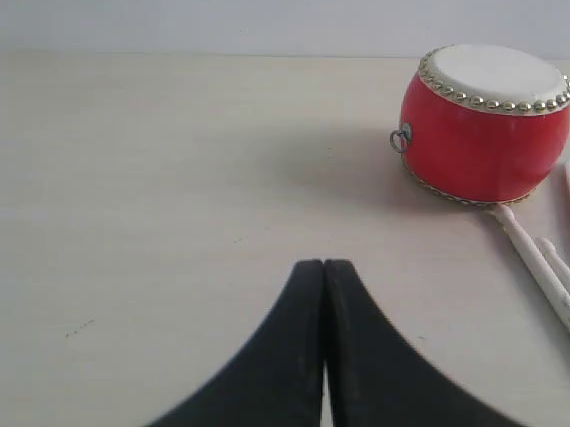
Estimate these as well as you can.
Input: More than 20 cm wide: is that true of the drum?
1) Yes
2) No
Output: 2
